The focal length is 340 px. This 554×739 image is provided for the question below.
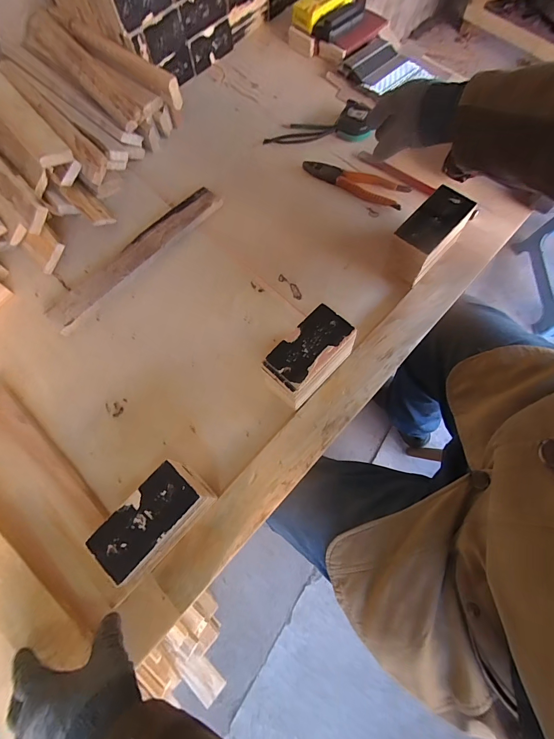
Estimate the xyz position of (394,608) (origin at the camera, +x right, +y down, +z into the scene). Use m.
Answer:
(0.142, 0.289, 0.412)

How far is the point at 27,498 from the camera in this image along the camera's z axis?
43.2cm

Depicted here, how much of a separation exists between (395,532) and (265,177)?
622mm

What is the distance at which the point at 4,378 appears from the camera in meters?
0.516

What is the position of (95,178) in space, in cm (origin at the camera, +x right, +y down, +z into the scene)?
(-30.0, -31.5, 56.5)

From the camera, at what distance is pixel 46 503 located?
0.435 m

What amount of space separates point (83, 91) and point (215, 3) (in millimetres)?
292

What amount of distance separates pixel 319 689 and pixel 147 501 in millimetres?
857

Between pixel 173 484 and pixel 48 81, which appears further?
pixel 48 81

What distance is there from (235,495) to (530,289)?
1.324 metres

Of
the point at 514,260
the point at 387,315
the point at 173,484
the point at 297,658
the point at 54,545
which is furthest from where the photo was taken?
the point at 514,260

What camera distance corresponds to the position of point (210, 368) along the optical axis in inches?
20.23

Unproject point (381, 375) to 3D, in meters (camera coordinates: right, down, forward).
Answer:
(0.147, 0.008, 0.483)

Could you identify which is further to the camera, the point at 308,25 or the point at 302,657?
the point at 302,657

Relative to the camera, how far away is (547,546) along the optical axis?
0.777ft

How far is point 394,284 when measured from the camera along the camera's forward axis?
54.3cm

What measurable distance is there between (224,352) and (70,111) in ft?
1.701

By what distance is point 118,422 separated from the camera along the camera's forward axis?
491mm

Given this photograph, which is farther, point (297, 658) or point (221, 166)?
point (297, 658)

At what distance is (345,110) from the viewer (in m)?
0.641

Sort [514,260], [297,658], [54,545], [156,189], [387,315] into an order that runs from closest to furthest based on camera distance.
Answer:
1. [54,545]
2. [387,315]
3. [156,189]
4. [297,658]
5. [514,260]

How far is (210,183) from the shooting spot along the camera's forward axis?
0.609m

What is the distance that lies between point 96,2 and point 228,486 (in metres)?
0.792
